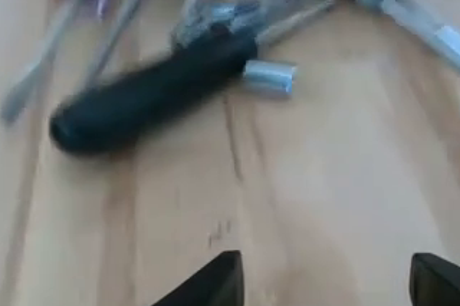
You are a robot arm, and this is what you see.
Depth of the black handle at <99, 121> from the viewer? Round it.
20 centimeters
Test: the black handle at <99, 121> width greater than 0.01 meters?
Yes
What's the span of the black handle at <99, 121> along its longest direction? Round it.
11 centimeters
